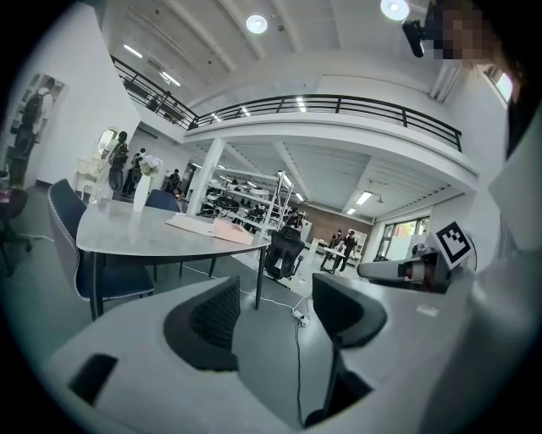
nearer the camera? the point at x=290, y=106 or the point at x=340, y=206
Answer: the point at x=290, y=106
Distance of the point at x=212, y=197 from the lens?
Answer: 2.78 metres
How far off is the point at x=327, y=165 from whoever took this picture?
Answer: 3.05 metres
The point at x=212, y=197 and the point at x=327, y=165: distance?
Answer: 2.93 metres
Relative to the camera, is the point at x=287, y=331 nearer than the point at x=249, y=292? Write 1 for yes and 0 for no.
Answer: 1
